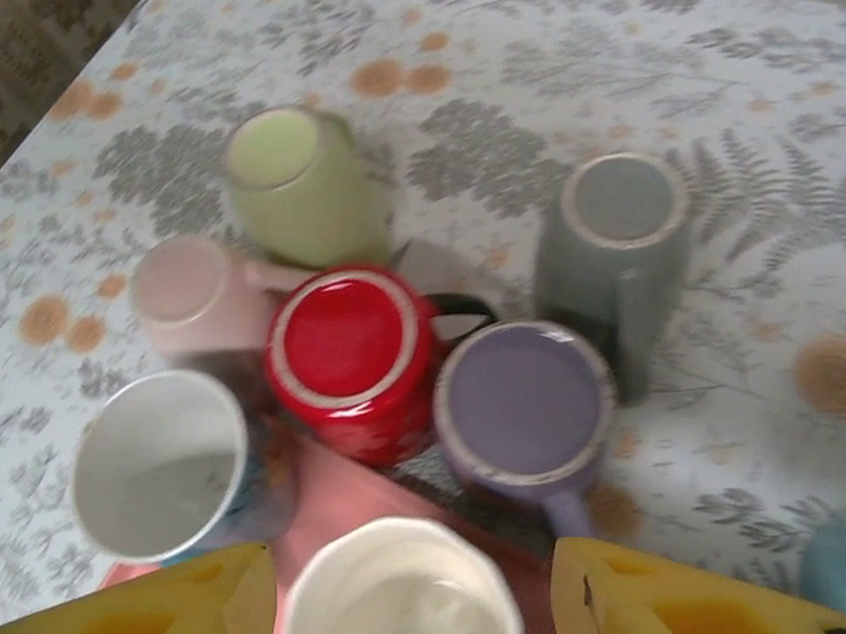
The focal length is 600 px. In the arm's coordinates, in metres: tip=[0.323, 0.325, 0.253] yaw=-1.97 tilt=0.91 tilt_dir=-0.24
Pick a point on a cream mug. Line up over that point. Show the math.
Cream mug: pixel (399, 617)
Going straight down, the gripper lands at: (483, 601)
Gap right in the image ≈ -0.049 m
Gap up in the image ≈ -0.003 m
Image right, in the arm's axes = (cos(yaw), sin(yaw)) = (cos(-1.97), sin(-1.97)) = (-0.389, -0.921)
Image up, in the arm's axes = (-sin(yaw), cos(yaw)) = (0.921, -0.389)
Move = gap right × image right + gap up × image up = -0.049 × (-0.389, -0.921) + (-0.003) × (0.921, -0.389) = (0.016, 0.046) m
New position = tip + move = (0.323, 0.325) + (0.016, 0.046) = (0.339, 0.371) m
Distance to move = √(0.016² + 0.046²) = 0.049 m
Lined up to begin with (within 0.02 m)? 0.049 ≥ 0.02, so no
